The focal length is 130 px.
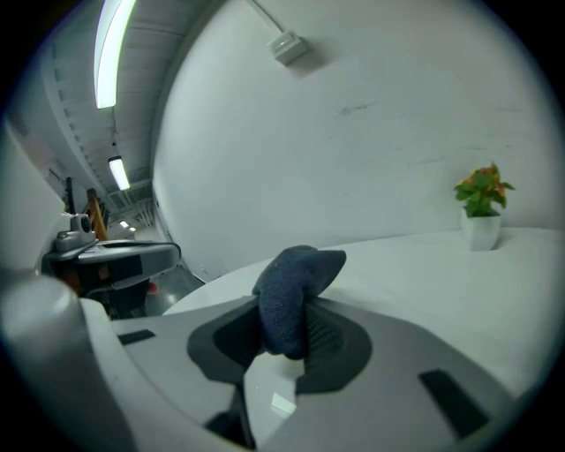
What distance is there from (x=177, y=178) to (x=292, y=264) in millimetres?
1400

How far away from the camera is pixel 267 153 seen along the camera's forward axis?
0.393 meters

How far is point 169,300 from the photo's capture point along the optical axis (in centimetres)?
172.2

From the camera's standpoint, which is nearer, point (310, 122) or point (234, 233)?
point (310, 122)

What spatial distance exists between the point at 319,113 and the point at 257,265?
1.499 ft

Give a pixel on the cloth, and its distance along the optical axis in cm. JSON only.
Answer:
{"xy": [291, 296], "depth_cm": 8.6}

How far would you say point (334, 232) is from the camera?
37.3cm

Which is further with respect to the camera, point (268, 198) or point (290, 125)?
point (268, 198)

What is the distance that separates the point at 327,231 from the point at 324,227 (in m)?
0.017

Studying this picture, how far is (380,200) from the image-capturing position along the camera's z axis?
0.273 metres

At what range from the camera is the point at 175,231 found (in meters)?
1.875

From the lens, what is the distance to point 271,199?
1.497ft

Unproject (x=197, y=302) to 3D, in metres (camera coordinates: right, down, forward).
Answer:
(-0.234, 0.196, 0.291)

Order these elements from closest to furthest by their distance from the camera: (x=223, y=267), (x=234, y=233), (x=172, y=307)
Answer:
(x=172, y=307) < (x=234, y=233) < (x=223, y=267)

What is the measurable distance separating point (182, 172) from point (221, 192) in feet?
1.969

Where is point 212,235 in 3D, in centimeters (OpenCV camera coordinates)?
(-52.3, 4.7, 88.6)

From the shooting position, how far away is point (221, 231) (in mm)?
777

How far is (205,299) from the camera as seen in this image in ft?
0.969
